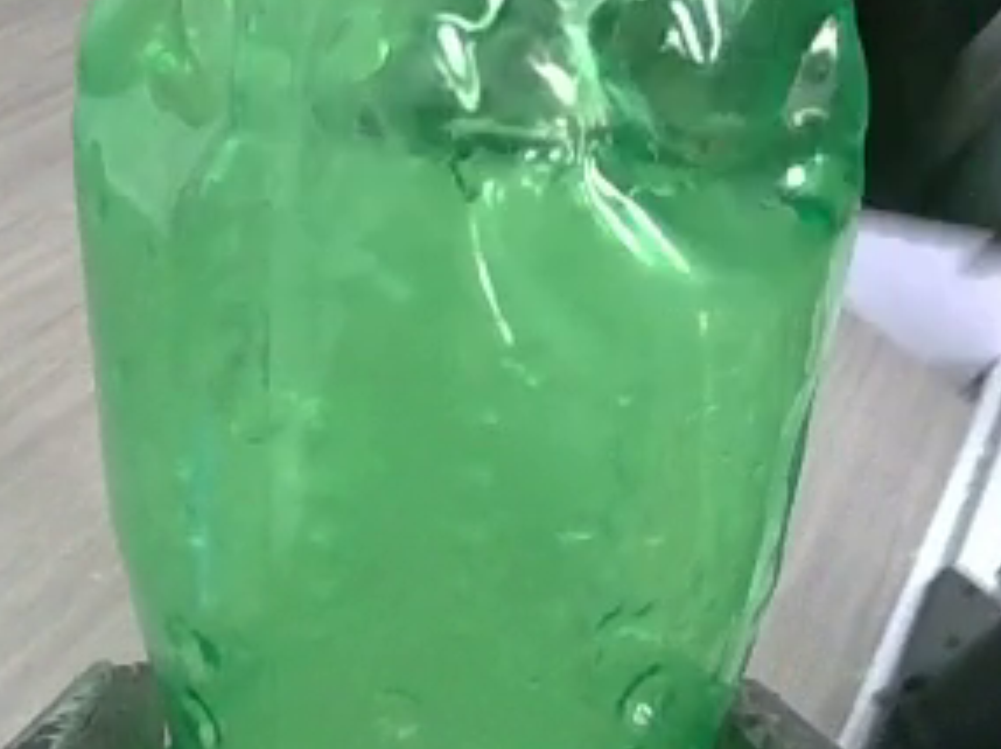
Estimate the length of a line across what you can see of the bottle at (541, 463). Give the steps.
Actual size ≈ 5.4 cm
Edge pixels: (106, 463), (796, 463)
Apparent size = 796 - 106 = 690 px
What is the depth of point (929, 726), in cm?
52.5
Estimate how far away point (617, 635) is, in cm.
10.6
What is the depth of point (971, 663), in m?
0.513
